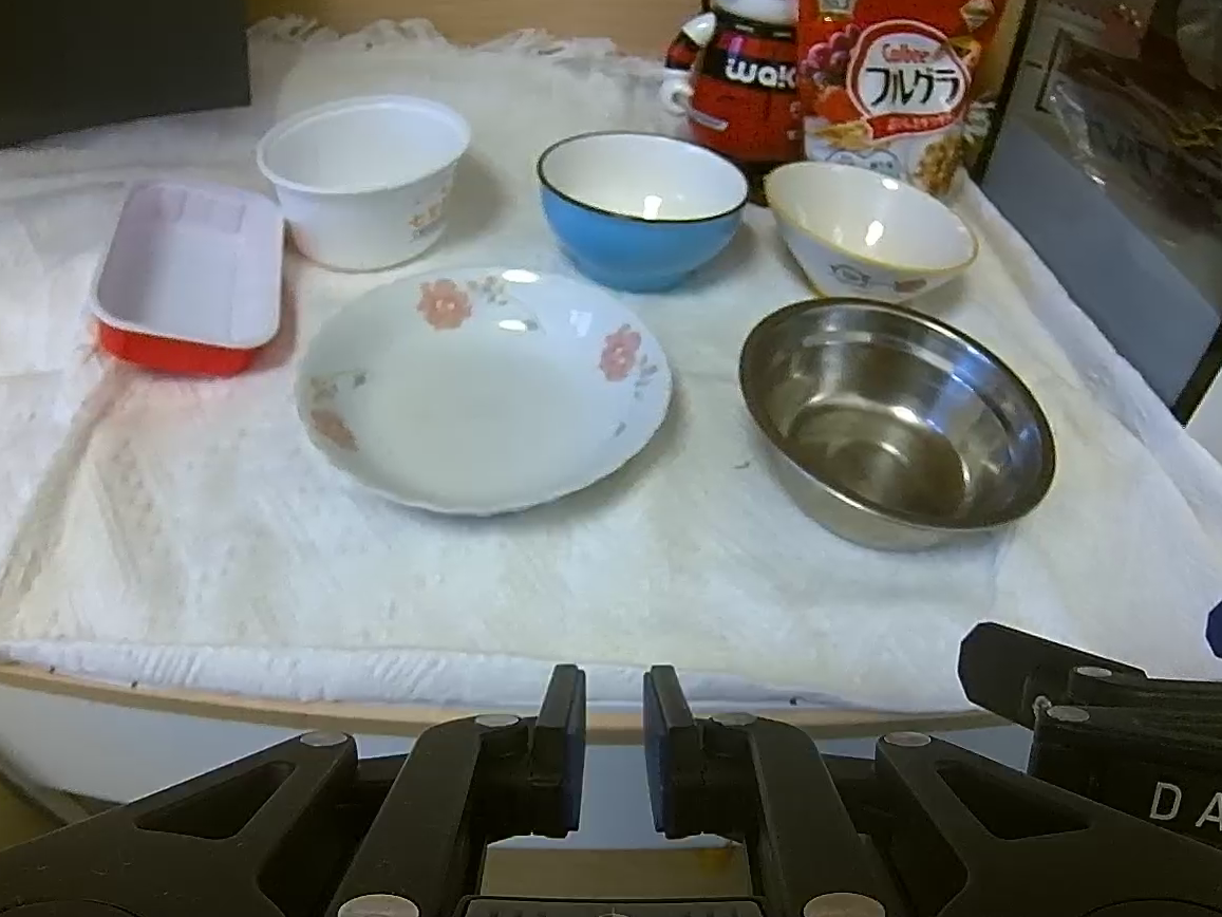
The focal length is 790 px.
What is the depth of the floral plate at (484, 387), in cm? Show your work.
Real size ≈ 18.7 cm
Opposite edges: (297, 393), (673, 393)
Size in the image = 673 − 297 = 376 px
Distance from the camera = focal length × real size ÷ size in the image = 790 × 18.7 ÷ 376 = 39.3 cm
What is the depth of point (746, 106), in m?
0.548
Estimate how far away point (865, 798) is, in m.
0.086
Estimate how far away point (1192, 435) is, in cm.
39.6
